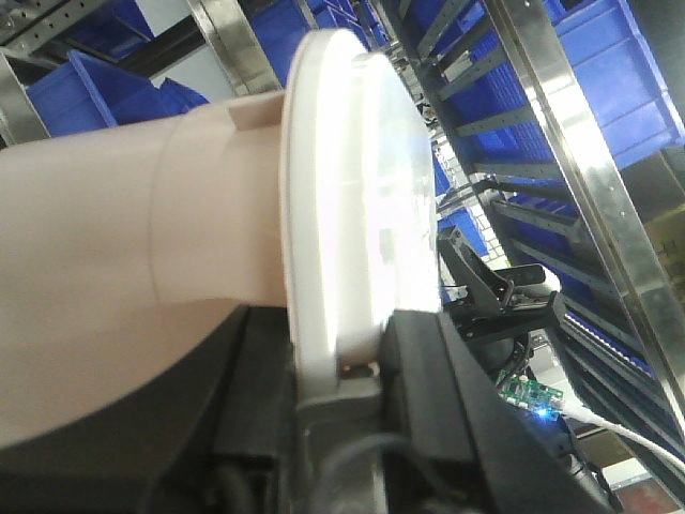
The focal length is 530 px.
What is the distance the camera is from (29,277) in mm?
127

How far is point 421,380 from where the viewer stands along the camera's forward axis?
85 millimetres

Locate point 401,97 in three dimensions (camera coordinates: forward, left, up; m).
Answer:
(0.135, -0.018, 0.035)

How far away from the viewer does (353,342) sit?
97 millimetres

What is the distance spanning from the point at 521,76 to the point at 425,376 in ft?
2.986

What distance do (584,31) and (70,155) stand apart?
1056 millimetres

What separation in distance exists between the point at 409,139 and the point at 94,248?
0.083 metres

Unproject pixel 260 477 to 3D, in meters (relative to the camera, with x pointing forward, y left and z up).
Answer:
(0.071, 0.009, -0.033)

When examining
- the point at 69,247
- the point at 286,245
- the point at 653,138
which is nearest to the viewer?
the point at 286,245

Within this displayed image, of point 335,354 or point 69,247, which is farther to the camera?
point 69,247

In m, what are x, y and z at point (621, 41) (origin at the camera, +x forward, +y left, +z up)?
(0.973, -0.532, 0.353)

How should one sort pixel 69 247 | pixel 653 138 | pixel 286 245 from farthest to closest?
pixel 653 138 > pixel 69 247 > pixel 286 245

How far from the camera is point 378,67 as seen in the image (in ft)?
0.364

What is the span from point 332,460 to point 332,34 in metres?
0.083

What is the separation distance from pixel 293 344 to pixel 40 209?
0.249ft

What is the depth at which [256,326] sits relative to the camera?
0.101 metres

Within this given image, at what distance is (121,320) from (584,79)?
1.049m

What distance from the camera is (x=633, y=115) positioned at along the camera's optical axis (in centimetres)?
100.3

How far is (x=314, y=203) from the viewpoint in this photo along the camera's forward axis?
93 mm

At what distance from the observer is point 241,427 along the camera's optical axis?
0.248 ft

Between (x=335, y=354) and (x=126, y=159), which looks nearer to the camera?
(x=335, y=354)

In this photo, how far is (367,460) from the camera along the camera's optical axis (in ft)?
0.332
